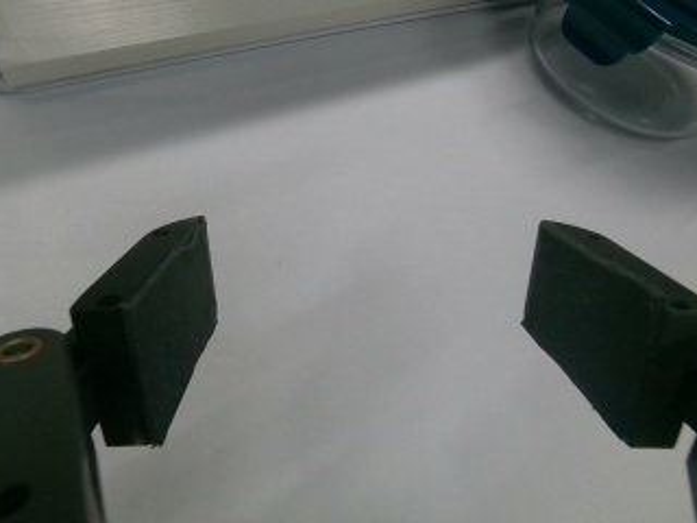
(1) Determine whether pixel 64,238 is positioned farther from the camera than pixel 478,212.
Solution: No
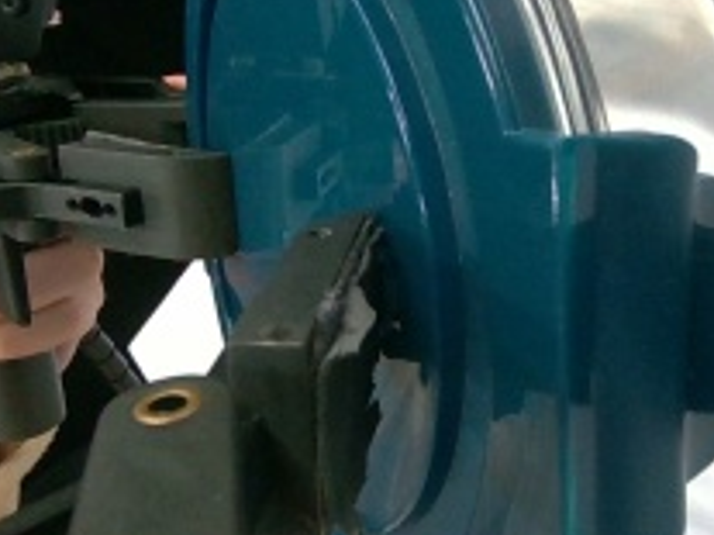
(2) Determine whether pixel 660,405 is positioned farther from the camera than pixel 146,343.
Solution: No
